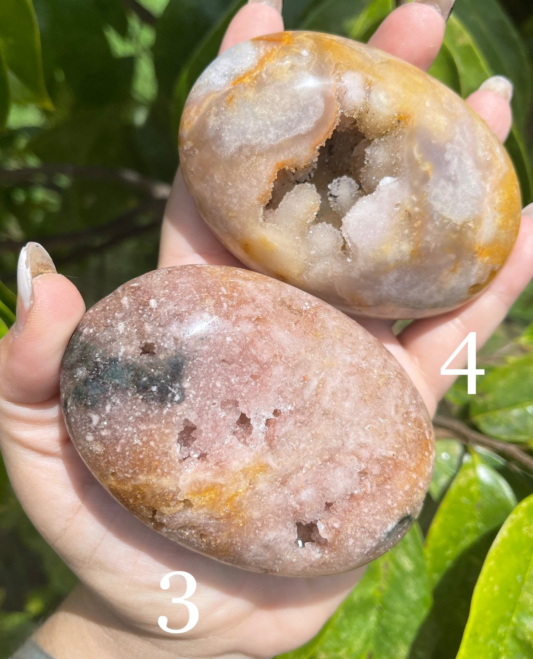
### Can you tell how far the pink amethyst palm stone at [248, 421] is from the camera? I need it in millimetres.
approx. 170 mm

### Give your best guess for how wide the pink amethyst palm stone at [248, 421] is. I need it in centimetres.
approx. 5.8 cm

